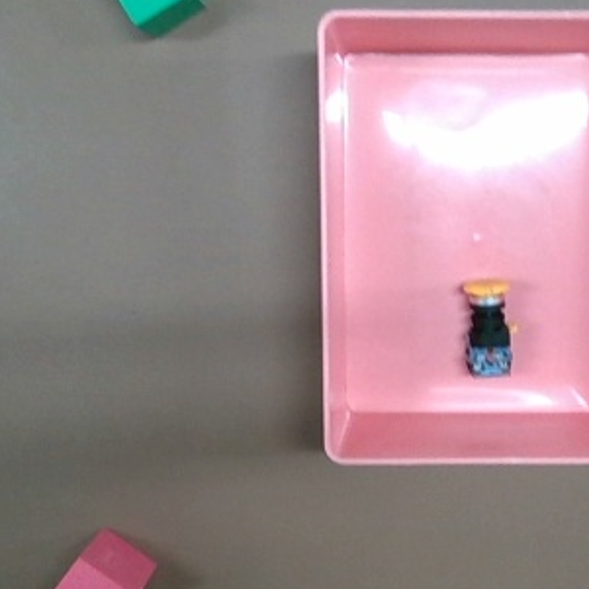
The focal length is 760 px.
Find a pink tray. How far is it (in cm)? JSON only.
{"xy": [494, 139], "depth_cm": 62.0}
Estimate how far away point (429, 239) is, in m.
0.636
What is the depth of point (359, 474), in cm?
67.4
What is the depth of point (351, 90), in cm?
61.3
